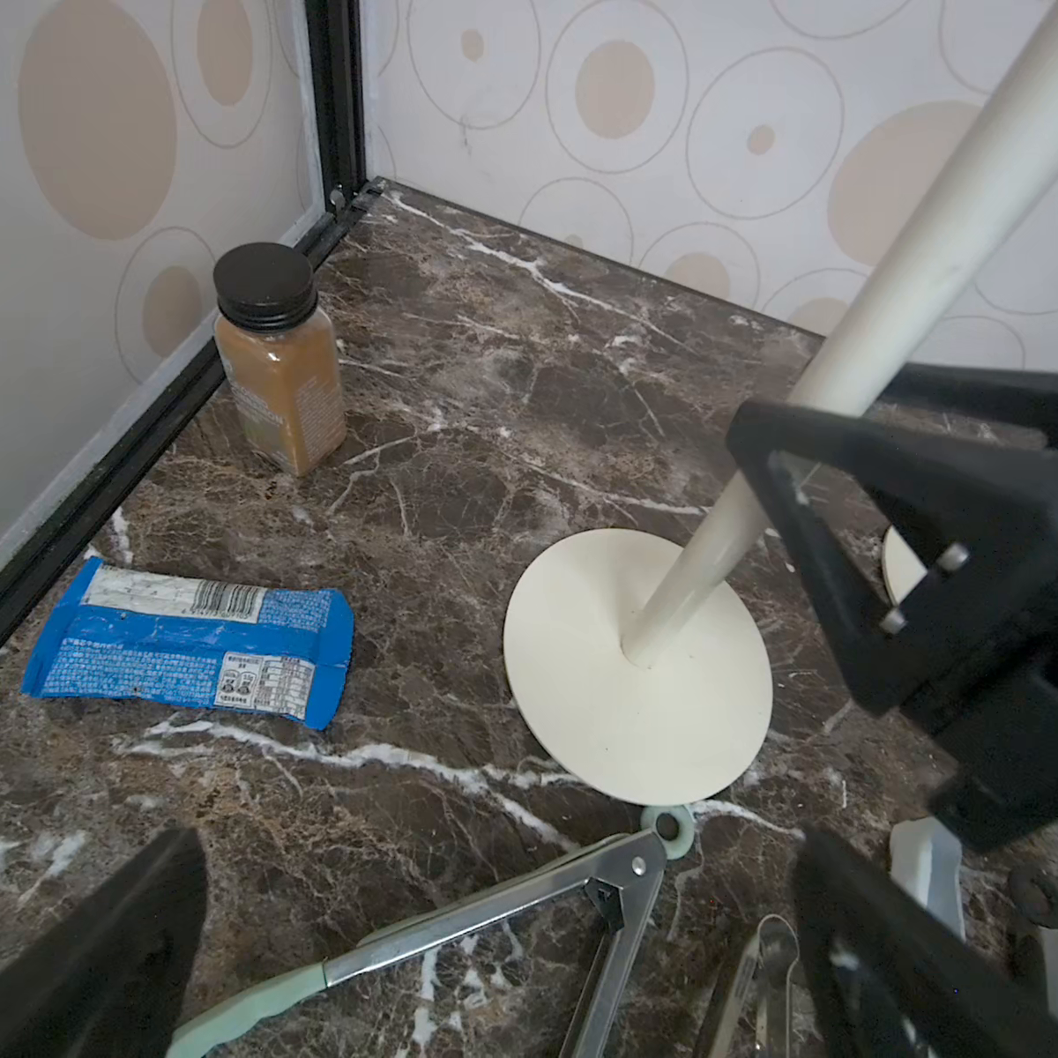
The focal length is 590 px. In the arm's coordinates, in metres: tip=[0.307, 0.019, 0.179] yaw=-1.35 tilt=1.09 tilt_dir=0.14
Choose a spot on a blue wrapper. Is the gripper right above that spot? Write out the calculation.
Blue wrapper: at (178, 641)
Spot straight below the gripper: (433, 924)
Gap right in the picture ≈ -0.120 m
Gap up in the picture ≈ 0.101 m
Picture right, in the arm's axes = (cos(yaw), sin(yaw)) = (cos(-1.35), sin(-1.35)) = (0.219, -0.976)
Picture up, in the arm's axes = (-sin(yaw), cos(yaw)) = (0.976, 0.219)
Move = gap right × picture right + gap up × picture up = -0.120 × (0.219, -0.976) + 0.101 × (0.976, 0.219) = (0.072, 0.139) m
Goal = tip + move = (0.307, 0.019) + (0.072, 0.139) = (0.379, 0.158) m
Distance to move = √(0.072² + 0.139²) = 0.157 m
Lined up (within 0.02 m)? 0.157 ≥ 0.02, so no
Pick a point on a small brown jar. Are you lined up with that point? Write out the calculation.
Small brown jar: at (271, 324)
Spot straight below the gripper: (433, 924)
Gap right in the picture ≈ -0.088 m
Gap up in the picture ≈ 0.203 m
Picture right, in the arm's axes = (cos(yaw), sin(yaw)) = (cos(-1.35), sin(-1.35)) = (0.219, -0.976)
Picture up, in the arm's axes = (-sin(yaw), cos(yaw)) = (0.976, 0.219)
Move = gap right × picture right + gap up × picture up = -0.088 × (0.219, -0.976) + 0.203 × (0.976, 0.219) = (0.179, 0.130) m
Goal = tip + move = (0.307, 0.019) + (0.179, 0.130) = (0.486, 0.149) m
Distance to move = √(0.179² + 0.130²) = 0.221 m
Lined up (within 0.02 m)? 0.221 ≥ 0.02, so no
